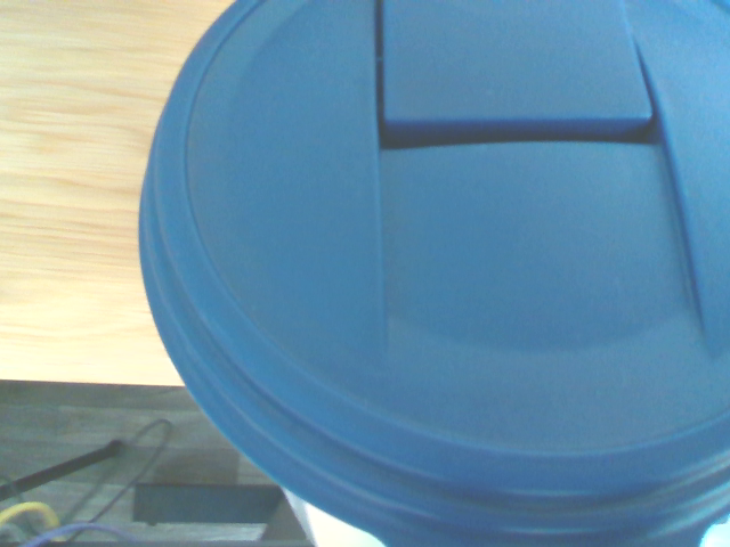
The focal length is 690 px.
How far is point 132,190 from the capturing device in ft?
1.131

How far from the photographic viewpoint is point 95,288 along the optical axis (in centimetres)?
34.1

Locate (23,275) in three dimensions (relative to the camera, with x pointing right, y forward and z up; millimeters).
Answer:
(-169, 345, -4)

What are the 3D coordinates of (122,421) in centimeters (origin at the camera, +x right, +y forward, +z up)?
(-33.7, 96.3, -21.3)

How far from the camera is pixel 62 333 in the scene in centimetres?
34.0

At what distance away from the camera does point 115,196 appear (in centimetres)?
34.5

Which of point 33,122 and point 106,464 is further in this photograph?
point 106,464

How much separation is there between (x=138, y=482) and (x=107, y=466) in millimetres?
48

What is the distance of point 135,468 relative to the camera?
0.958 metres

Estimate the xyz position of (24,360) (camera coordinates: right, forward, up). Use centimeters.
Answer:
(-16.7, 34.0, -4.5)

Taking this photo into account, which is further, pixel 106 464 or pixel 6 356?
pixel 106 464

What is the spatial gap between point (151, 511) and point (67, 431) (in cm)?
15.9

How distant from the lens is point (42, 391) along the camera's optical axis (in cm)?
96.6

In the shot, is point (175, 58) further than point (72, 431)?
No

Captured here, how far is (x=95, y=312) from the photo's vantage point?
1.112 ft

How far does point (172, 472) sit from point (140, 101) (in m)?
0.727

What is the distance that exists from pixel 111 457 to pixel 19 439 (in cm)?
13.0

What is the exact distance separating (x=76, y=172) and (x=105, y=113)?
33 mm

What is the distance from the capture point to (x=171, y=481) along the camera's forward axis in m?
0.958

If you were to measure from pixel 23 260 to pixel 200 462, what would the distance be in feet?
2.212

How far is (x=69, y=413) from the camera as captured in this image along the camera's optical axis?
3.159 feet
